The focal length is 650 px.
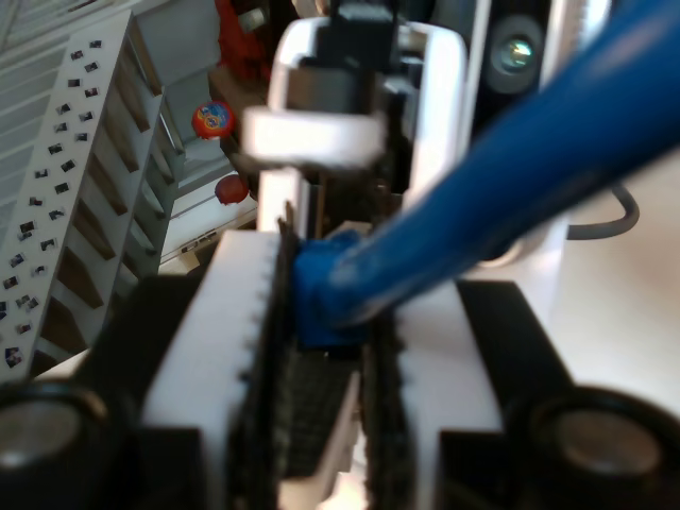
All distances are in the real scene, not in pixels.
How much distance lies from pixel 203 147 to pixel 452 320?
15.056 ft

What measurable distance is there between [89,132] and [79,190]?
32.3 centimetres

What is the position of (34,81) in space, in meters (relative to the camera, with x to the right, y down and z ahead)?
(-1.700, -0.931, 3.540)

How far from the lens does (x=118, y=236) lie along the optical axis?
159.19 inches

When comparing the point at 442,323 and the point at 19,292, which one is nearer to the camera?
the point at 442,323

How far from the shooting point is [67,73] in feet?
11.614

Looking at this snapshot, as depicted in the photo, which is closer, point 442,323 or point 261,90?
point 442,323

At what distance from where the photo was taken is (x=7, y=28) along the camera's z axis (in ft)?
11.618

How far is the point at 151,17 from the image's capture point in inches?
146.84

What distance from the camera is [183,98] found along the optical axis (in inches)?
169.29

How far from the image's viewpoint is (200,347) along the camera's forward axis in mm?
80

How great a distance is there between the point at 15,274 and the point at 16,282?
0.039 metres

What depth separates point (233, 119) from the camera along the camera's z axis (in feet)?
13.202

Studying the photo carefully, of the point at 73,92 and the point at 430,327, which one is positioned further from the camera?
the point at 73,92

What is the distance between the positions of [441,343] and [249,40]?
3604 mm

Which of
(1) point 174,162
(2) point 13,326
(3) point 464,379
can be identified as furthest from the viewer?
(1) point 174,162

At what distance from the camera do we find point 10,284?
3.394 m

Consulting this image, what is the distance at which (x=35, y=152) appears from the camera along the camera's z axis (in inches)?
136.94

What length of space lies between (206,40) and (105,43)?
2.020 feet

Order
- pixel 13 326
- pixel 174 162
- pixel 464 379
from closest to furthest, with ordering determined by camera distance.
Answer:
pixel 464 379 → pixel 13 326 → pixel 174 162

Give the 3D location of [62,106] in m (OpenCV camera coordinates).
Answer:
(-1.539, -0.787, 3.516)

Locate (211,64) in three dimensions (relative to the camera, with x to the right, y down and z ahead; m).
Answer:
(-0.872, -1.210, 4.176)

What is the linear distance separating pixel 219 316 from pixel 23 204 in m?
3.766
